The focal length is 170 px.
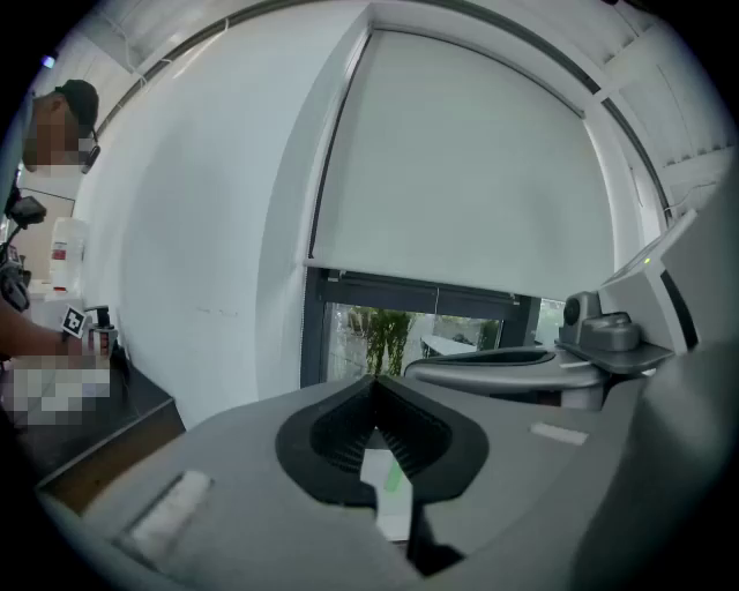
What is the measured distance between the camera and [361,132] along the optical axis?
1.360 ft

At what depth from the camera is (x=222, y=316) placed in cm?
26.0

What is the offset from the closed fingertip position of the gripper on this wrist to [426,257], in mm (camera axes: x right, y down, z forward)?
(139, -147, 334)

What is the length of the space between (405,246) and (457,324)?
0.42 m

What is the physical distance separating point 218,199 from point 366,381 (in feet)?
1.31

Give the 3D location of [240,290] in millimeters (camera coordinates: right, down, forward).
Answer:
(-223, -5, 258)

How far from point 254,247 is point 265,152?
0.609 feet

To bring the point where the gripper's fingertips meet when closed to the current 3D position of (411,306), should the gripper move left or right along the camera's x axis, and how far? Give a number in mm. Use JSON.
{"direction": "right", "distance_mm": 119}

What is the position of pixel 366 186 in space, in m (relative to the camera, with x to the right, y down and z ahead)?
(-0.012, -0.290, 0.429)

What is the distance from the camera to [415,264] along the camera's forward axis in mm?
445

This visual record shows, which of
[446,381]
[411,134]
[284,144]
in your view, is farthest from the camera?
[411,134]

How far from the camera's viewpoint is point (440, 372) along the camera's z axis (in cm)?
8.3

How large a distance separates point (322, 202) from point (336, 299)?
0.28 meters

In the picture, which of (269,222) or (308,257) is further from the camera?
(308,257)

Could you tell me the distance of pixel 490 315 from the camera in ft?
1.79

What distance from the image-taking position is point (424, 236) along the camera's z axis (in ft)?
1.45

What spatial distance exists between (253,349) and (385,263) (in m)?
0.35

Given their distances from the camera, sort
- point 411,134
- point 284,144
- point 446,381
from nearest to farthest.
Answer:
1. point 446,381
2. point 284,144
3. point 411,134

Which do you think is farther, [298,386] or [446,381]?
[298,386]

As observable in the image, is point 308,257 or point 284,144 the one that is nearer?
point 284,144

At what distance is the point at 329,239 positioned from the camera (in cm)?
43.6

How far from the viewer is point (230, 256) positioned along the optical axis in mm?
253

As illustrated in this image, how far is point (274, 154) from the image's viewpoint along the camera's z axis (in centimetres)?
24.2

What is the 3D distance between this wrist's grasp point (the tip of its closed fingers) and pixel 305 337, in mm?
448

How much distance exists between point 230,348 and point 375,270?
365 mm

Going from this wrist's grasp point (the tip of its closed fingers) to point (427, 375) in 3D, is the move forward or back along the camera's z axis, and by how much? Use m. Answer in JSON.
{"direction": "back", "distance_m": 0.024}

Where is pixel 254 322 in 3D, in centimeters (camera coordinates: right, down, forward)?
(-19.9, 5.1, 26.4)
